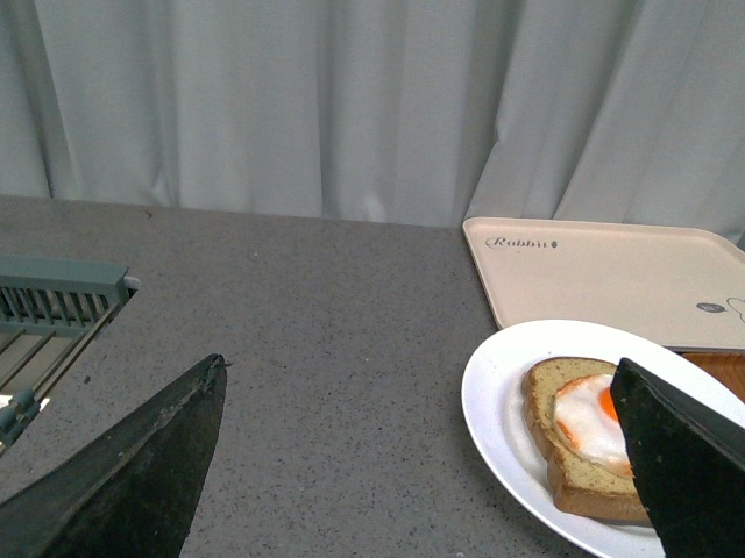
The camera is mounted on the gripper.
The correct sideways move for the gripper to line up with the slice at pixel (588, 491) is to the right.
With respect to the fingertips, the plate at pixel (497, 366) shows up on the right side of the frame.
Sliding the plate at pixel (497, 366) over to the slice at pixel (588, 491) would move it in the image in this vertical direction: down.
